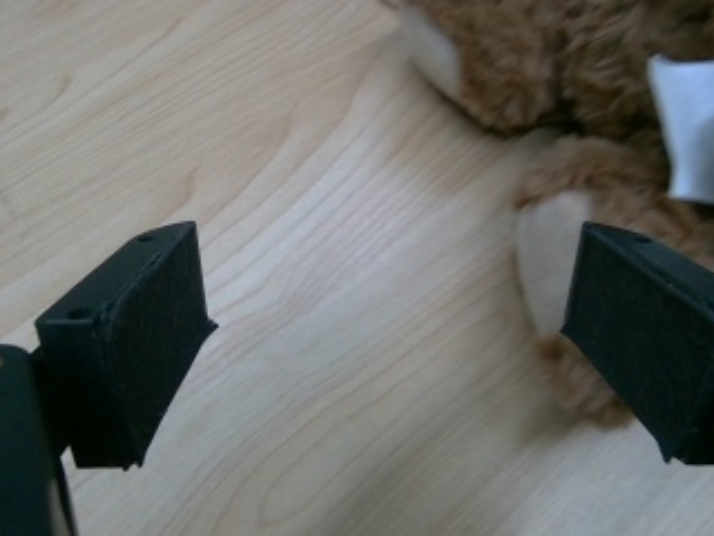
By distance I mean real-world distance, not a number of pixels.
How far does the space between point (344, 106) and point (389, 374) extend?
0.125 meters

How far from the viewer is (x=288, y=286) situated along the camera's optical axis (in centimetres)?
18.0

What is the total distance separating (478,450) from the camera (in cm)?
15.4

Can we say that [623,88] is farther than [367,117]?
No

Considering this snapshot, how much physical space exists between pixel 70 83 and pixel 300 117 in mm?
120

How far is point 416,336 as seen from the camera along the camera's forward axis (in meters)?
0.170

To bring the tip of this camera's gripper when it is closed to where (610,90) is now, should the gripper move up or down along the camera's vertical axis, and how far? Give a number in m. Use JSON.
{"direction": "up", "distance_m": 0.056}

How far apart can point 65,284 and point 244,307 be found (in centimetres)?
7.1

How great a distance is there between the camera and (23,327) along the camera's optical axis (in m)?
0.177

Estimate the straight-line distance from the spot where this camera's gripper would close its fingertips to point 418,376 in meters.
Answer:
0.071

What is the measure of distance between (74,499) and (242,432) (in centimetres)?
5.4

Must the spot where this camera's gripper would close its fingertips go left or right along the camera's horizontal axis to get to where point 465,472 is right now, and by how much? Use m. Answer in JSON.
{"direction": "right", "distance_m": 0.029}

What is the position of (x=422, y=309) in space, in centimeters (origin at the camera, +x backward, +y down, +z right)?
(-17.4, 1.5, 2.4)

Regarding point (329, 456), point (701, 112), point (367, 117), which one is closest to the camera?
point (701, 112)

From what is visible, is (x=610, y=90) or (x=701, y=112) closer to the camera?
(x=701, y=112)

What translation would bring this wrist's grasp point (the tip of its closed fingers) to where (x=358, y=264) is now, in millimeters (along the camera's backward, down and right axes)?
(-75, 3, -4)

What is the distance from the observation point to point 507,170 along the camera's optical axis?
200 mm

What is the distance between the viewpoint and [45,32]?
26.0 cm

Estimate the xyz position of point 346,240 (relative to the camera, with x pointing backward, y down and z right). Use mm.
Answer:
(-188, -11, -4)

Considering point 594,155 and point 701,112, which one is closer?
point 701,112

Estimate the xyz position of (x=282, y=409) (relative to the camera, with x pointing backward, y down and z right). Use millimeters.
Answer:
(-160, 47, -25)

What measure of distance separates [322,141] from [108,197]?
93mm

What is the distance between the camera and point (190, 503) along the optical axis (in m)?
0.148

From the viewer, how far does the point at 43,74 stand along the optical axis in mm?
243

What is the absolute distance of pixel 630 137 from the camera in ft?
0.555

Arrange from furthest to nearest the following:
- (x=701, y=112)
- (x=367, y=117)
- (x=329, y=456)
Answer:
(x=367, y=117) → (x=329, y=456) → (x=701, y=112)

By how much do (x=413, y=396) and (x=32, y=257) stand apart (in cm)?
15.7
